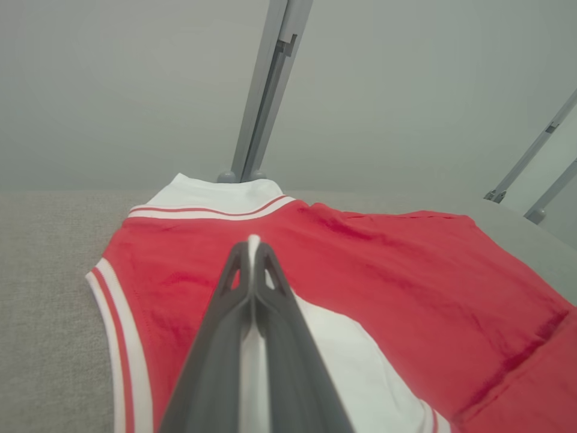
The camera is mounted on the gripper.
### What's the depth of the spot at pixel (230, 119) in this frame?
About 53.3 cm.

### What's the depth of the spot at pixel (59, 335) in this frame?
About 13.1 cm.

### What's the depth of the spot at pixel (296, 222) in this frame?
About 26.8 cm.

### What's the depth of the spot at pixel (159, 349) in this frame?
About 13.8 cm.

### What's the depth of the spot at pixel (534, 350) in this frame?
About 21.8 cm.

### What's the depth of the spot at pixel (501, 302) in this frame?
About 26.2 cm.

